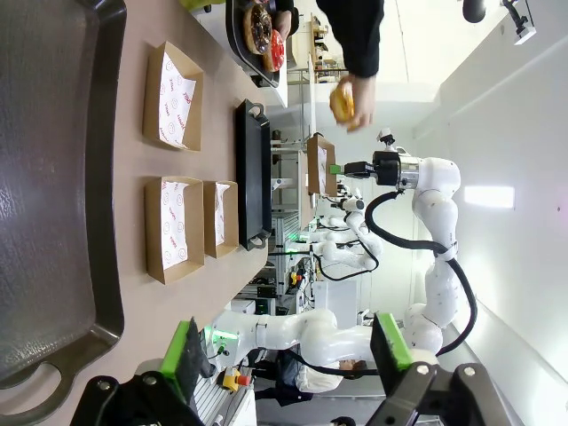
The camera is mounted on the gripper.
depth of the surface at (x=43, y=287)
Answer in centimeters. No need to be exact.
Approximately 23cm
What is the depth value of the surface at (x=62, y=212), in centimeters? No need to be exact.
Approximately 26cm
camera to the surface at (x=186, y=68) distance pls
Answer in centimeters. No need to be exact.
Approximately 47cm
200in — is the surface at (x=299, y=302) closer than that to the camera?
Yes
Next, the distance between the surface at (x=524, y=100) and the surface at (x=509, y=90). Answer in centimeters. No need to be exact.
Approximately 26cm
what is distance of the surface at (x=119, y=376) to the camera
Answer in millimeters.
Approximately 318mm
